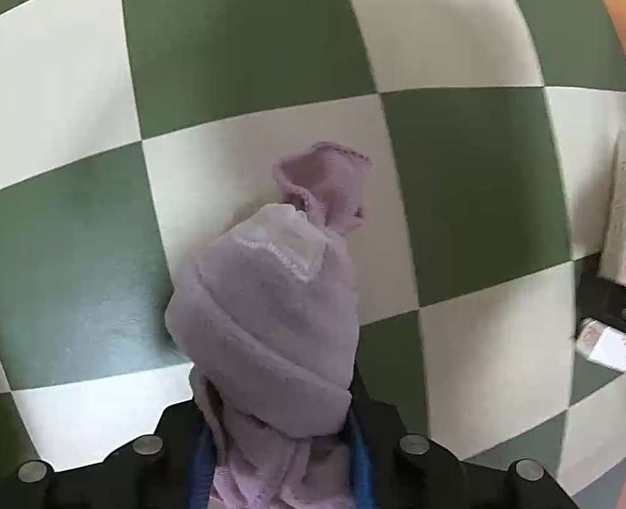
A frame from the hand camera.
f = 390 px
From the camera, how far is the surface at (x=470, y=288)? Measure in inches. -> Around 5 inches
Can you estimate how far the bunched lilac knit cloth seen at (x=274, y=337) is from the surface at (x=553, y=236)? Measure in inches. -> Around 5 inches
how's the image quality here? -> it's a bit soft and low-res, but the main things are easy to make out.
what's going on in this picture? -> a black gripper is at a bunched-up light purple cloth over a green and white checkered surface.
What's the z-distance of the surface at (x=205, y=195) from the camera? Measure in inches. -> Around 4 inches
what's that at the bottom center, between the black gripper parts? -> a bunched-up lilac cloth
Checking: how far is the bunched lilac knit cloth seen at (x=274, y=337) from my camera right now? Measure in inches. -> Around 3 inches
